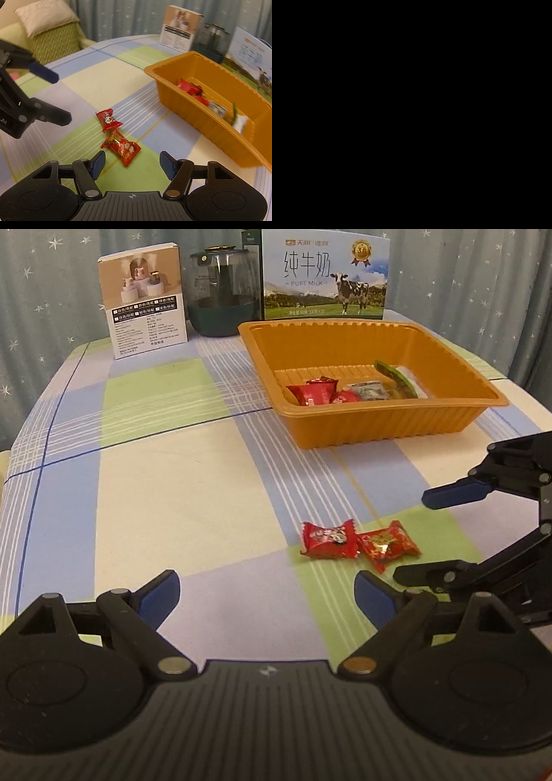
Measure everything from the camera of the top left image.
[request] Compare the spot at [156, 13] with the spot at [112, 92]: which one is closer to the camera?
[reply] the spot at [112, 92]
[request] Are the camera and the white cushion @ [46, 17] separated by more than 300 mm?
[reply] yes
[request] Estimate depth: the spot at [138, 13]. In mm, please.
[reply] 741 mm
